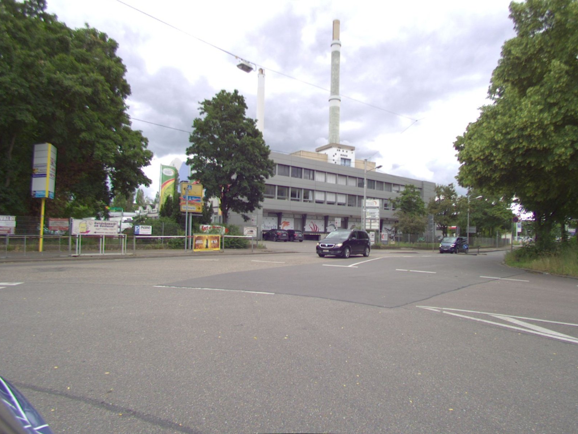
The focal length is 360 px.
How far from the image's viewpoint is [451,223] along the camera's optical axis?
5404cm

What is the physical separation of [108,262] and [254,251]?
11.2 metres

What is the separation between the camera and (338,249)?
19.1 m

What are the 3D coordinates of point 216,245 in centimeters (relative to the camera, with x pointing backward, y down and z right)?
(-2047, 157, -409)

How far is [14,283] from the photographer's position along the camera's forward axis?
28.0ft

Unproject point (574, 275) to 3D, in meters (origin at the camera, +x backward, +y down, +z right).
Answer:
(-14.31, 2.29, 11.53)

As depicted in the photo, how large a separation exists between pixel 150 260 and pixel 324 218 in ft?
157

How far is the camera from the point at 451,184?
181 feet

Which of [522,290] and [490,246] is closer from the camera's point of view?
[522,290]

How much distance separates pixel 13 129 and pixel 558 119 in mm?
23902

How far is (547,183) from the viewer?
18325 millimetres

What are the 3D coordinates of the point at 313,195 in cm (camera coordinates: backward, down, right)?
(-5721, -329, 381)

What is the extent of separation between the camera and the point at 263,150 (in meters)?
27.9

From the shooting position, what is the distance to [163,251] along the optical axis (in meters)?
20.9

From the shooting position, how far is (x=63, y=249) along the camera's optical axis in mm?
18647

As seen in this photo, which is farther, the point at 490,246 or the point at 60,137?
the point at 490,246

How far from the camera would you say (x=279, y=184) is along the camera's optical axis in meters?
52.8

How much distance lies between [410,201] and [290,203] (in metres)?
17.1

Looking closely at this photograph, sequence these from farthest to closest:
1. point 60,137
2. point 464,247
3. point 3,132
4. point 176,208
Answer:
point 464,247 > point 176,208 > point 60,137 > point 3,132

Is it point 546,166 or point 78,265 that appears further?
point 546,166

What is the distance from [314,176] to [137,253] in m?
40.8

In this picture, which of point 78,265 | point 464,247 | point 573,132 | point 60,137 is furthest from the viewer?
point 464,247

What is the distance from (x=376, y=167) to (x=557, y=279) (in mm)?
24097
